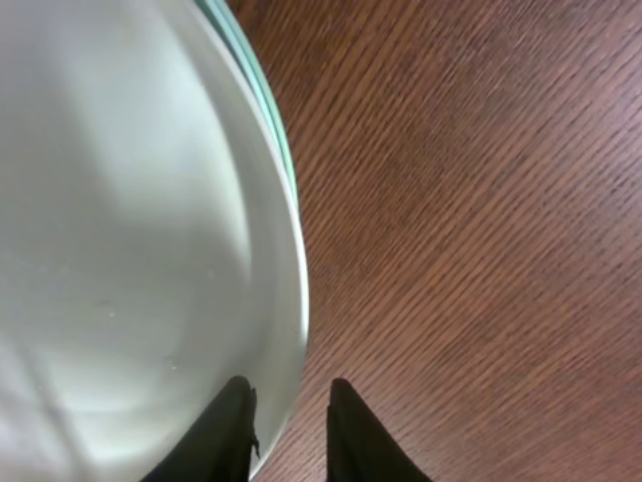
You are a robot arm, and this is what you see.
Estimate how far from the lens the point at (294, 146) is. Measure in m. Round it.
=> Approximately 0.12 m.
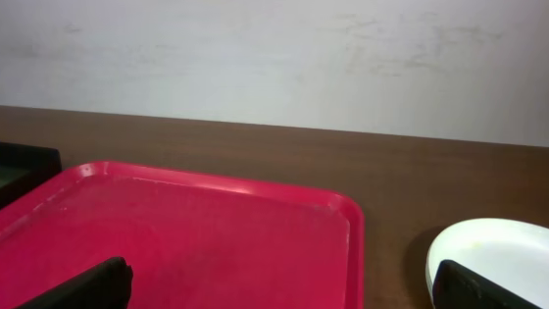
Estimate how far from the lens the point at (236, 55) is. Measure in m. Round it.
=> Approximately 0.60 m.
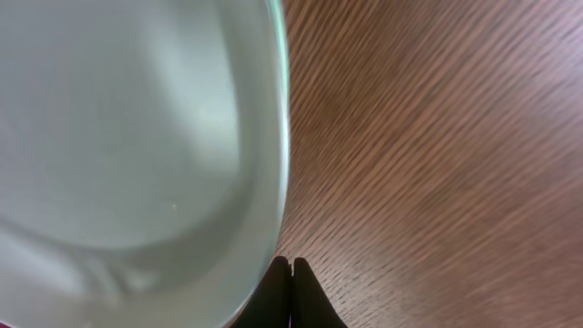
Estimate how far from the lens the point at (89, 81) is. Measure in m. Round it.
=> Approximately 0.11 m.
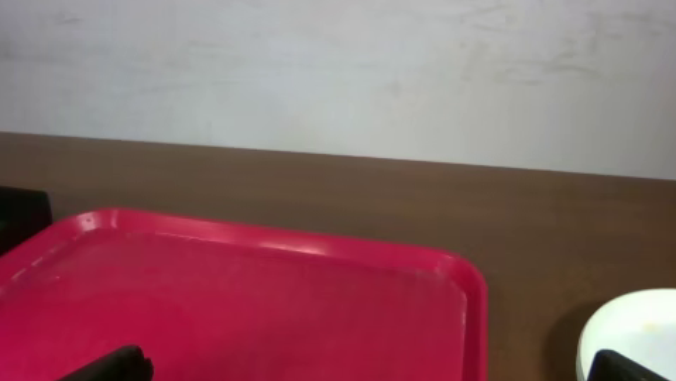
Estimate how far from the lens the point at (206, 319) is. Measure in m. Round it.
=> Approximately 0.36 m.
